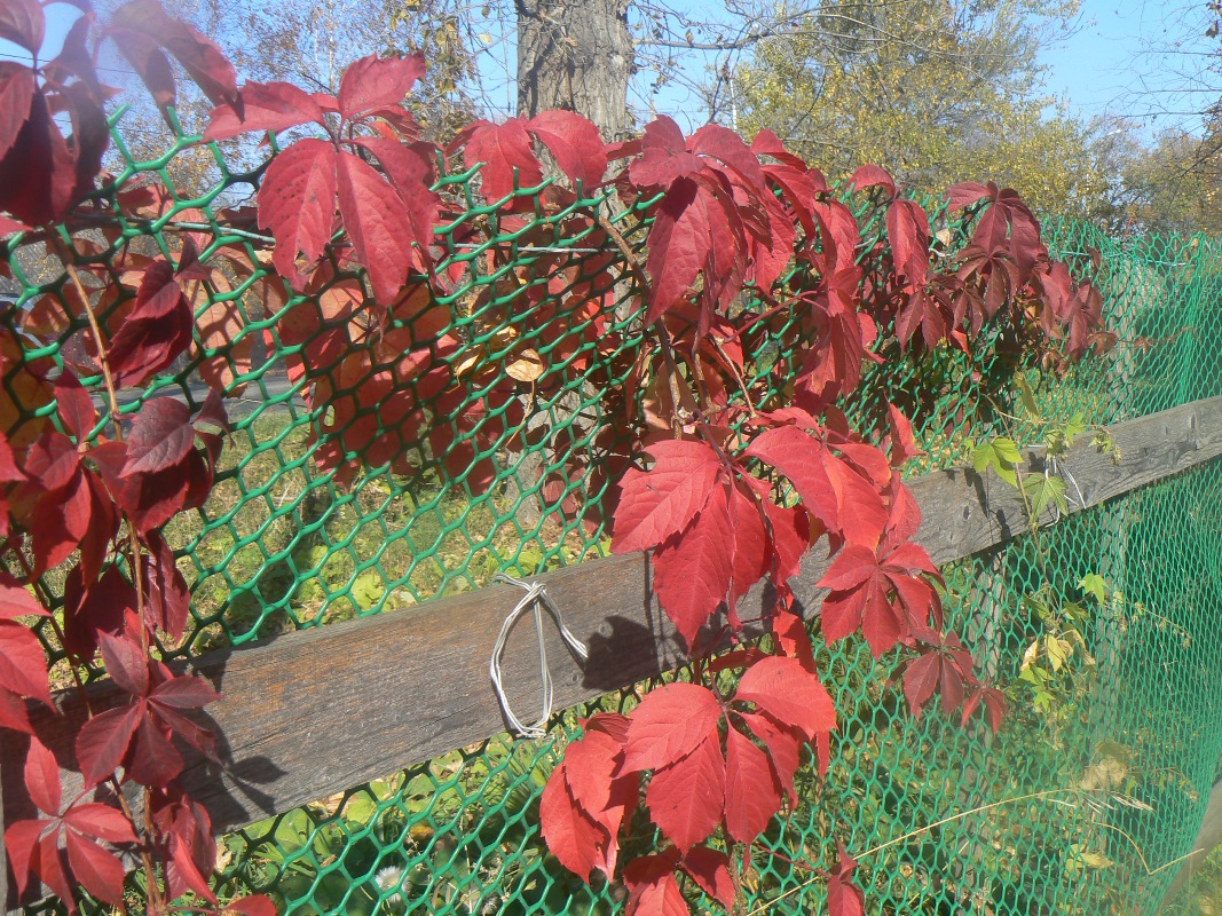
(1) Distance between the red leaf seen at <696, 567> and the white wire tie seen at <494, 670> please
Solution: about 16.3 centimetres
(2) Distance between the spot at <744, 784> and the spot at <148, 32> please
Solution: about 57.3 centimetres
(3) Distance between the spot at <682, 551> and the spot at <187, 484> please
Solution: about 30.6 centimetres
(4) What's the z-distance of the white wire tie seen at <494, 670> from the camera?
Solution: about 84.7 centimetres
(5) Could you estimate how far the spot at <744, 784> is from the camera?
Solution: about 82.6 centimetres
(6) Farther one, the red leaf seen at <696, 567> or the spot at <187, 484>?
Solution: the red leaf seen at <696, 567>
